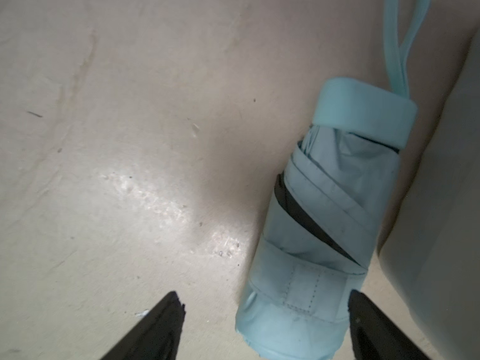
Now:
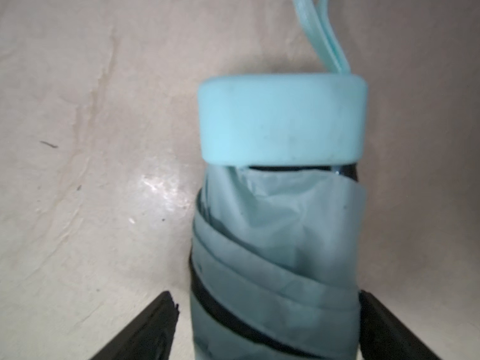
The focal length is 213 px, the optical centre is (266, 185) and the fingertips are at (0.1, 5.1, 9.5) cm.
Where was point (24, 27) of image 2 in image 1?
[19, 22]
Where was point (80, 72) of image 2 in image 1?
[65, 59]
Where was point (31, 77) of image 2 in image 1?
[22, 61]
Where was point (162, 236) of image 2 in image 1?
[130, 191]
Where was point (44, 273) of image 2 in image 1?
[22, 224]
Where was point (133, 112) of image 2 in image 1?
[108, 92]
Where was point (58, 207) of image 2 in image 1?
[40, 166]
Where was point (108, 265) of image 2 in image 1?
[82, 216]
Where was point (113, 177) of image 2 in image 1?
[89, 142]
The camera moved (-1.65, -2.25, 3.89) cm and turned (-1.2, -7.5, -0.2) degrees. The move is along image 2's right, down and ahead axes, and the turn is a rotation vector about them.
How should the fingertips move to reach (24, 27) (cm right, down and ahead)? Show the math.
In image 1: (19, 22)
Lens distortion: small
Without the rotation = (19, 22) rotated by (1.2, 7.5, 0.2) degrees = (74, 35)
Shift in x = 74 - 24 = 50 px
Pixels from centre = 74 - 266 = -192 px
Depth = (focal length * move right - pixels from centre * move ahead) / shift = (213 * (-1.65) - (-192) * 3.89) / 50 = (-351.45 - (-746.88)) / 50 = 395.43 / 50 = 7.9 cm
Right of the camera ≈ -9.0 cm
Down from the camera ≈ -5.5 cm
Offset = (right, down, depth) - fingertips = (-9.0, -5.5, 7.9) - (0.1, 5.1, 9.5) = (-9.1, -10.6, -1.6) cm
Between the fingers? no
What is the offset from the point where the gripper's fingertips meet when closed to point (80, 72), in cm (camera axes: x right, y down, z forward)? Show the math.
In image 1: (65, 59)
Lens distortion: small
Without the rotation = (65, 59) rotated by (1.2, 7.5, 0.2) degrees = (111, 66)
Shift in x = 111 - 80 = 31 px
Pixels from centre = 111 - 266 = -155 px
Depth = (focal length * move right - pixels from centre * move ahead) / shift = (213 * (-1.65) - (-155) * 3.89) / 31 = (-351.45 - (-602.95)) / 31 = 251.5 / 31 = 8.1 cm
Right of the camera ≈ -7.1 cm
Down from the camera ≈ -4.0 cm
Offset = (right, down, depth) - fingertips = (-7.1, -4.0, 8.1) - (0.1, 5.1, 9.5) = (-7.2, -9.1, -1.4) cm
Between the fingers? no
